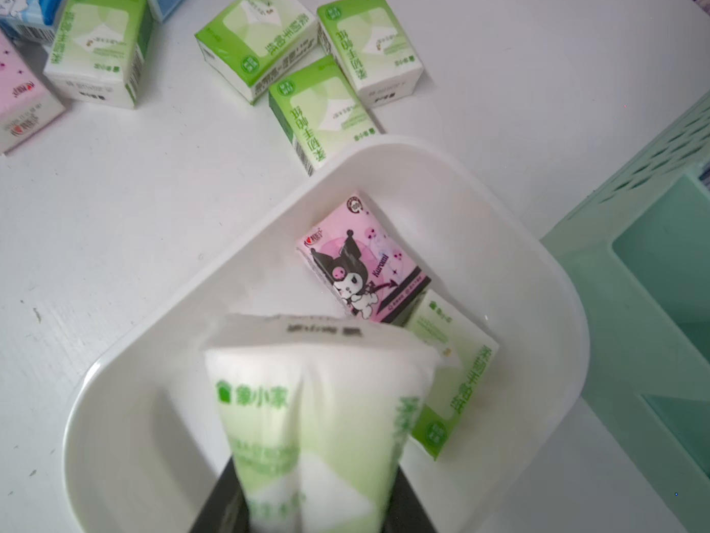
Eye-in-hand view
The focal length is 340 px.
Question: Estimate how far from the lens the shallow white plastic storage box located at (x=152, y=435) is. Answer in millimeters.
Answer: around 194 mm

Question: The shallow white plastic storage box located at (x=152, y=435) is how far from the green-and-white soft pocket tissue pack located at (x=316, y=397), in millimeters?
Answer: around 187 mm

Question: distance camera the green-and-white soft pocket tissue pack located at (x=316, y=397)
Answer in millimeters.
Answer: around 67 mm

